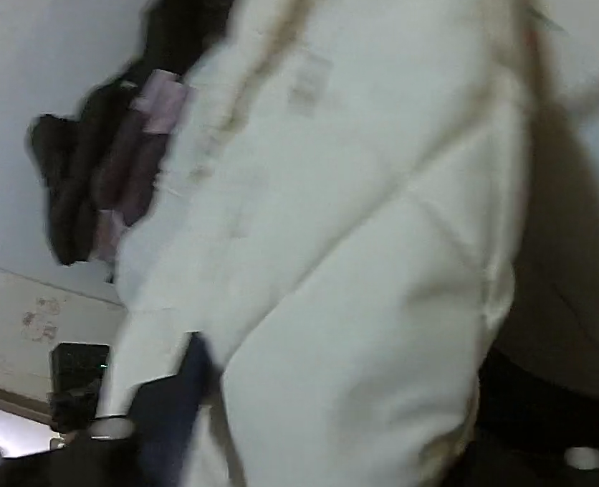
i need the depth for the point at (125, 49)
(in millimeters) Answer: 1284 mm
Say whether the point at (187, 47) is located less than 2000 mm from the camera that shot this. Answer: yes
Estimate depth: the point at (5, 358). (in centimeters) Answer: 98.4 cm
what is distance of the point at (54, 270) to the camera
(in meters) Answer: 1.088 m
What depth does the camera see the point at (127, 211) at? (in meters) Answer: 0.821 m
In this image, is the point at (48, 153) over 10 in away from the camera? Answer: yes
